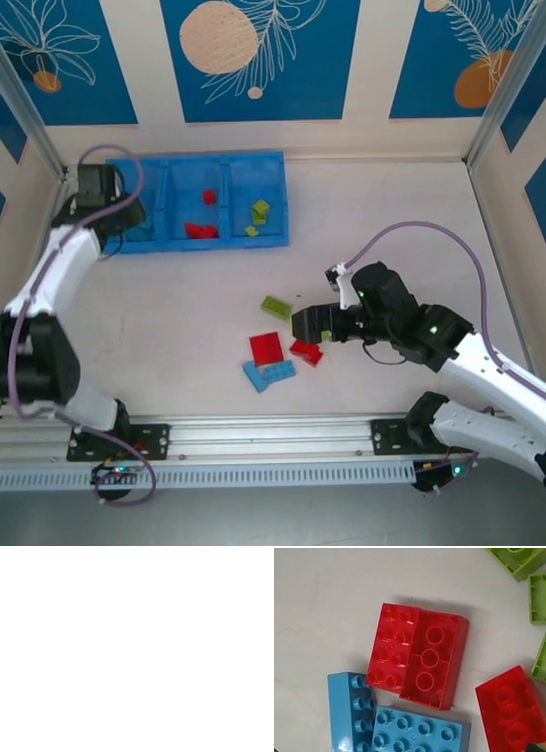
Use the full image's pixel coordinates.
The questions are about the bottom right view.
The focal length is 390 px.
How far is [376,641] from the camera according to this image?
29.2cm

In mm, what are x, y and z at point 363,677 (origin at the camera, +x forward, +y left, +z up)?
(300, 36, -21)

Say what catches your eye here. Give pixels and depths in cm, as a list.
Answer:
- red loose brick [517,721]: 22.6 cm

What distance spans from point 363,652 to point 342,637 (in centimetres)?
2.5

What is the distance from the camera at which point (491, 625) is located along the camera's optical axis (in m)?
0.278

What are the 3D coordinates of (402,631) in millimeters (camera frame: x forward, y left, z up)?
(282, 6, 13)

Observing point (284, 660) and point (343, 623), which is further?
point (284, 660)

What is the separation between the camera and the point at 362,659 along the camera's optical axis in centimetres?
31.9

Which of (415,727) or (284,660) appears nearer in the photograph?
(415,727)

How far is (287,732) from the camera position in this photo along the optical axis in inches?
13.57

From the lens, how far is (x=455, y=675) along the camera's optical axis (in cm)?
27.6

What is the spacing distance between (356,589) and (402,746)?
0.449 feet

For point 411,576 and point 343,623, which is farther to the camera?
point 343,623

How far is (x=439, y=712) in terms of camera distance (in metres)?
0.286

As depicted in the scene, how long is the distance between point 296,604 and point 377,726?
14.8cm

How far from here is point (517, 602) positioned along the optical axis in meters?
0.272

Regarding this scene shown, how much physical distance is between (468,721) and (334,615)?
0.467 feet

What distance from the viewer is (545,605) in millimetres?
257
